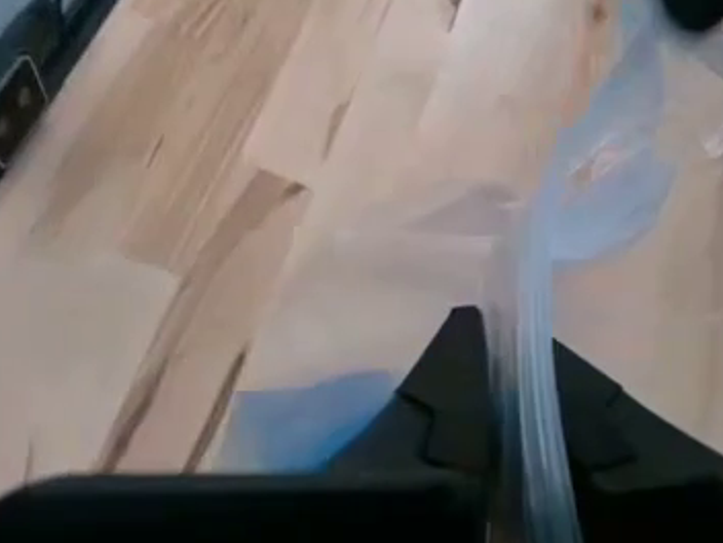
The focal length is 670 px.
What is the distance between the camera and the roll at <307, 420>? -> Its depth is about 0.34 metres.
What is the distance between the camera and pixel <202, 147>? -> Its depth is about 0.37 metres.
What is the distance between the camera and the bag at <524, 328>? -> Its depth is about 0.09 metres.
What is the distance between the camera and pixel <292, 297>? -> Its depth is about 0.36 metres.
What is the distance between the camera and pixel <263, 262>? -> Its depth is about 0.36 metres.
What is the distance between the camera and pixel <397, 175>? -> Its depth is about 0.39 metres.
